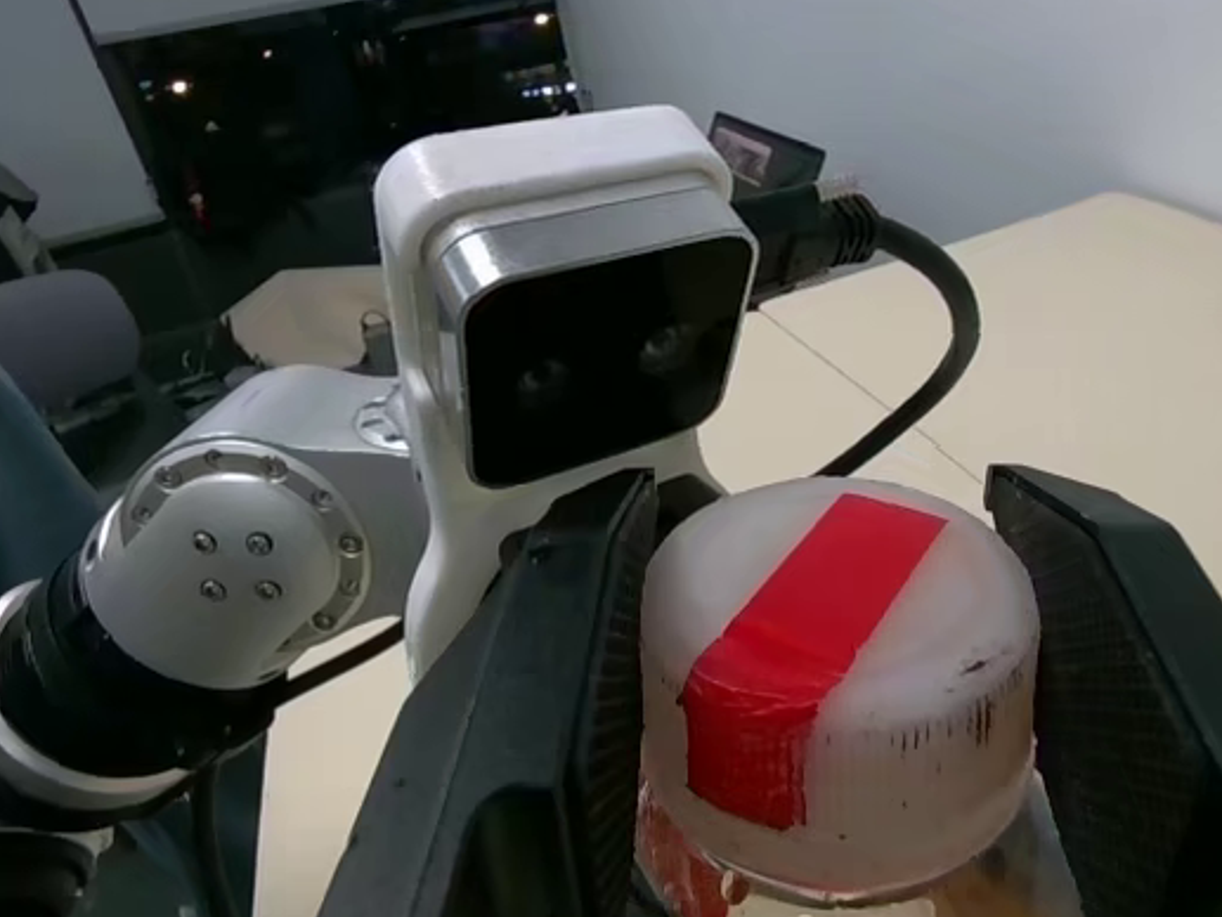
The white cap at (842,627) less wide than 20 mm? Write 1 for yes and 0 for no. 0
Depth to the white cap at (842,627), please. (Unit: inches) 3.2 in
